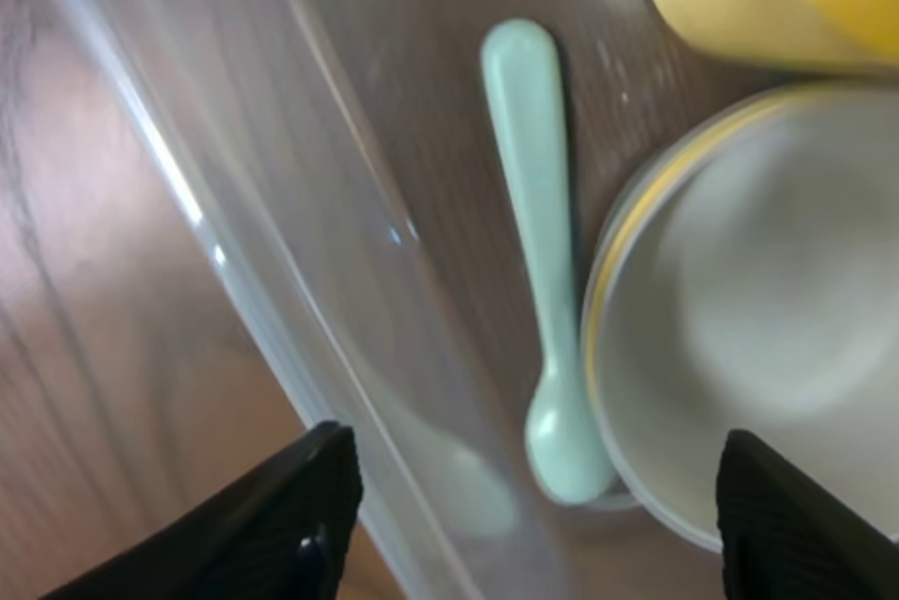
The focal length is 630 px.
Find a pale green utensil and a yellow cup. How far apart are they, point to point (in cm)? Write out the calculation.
Pale green utensil: at (567, 454), depth ~ 21.3 cm
Yellow cup: at (804, 8), depth ~ 10.1 cm
Offset in the image plane ~ 11.3 cm
Depth offset = 21.3 - 10.1 = 11.2 cm
Total distance = sqrt(offset in the image plane**2 + depth offset**2) = sqrt(11.3**2 + 11.2**2) = 15.9 cm
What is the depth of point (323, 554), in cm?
8.4
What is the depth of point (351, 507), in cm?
9.5
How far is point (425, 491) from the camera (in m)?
0.22
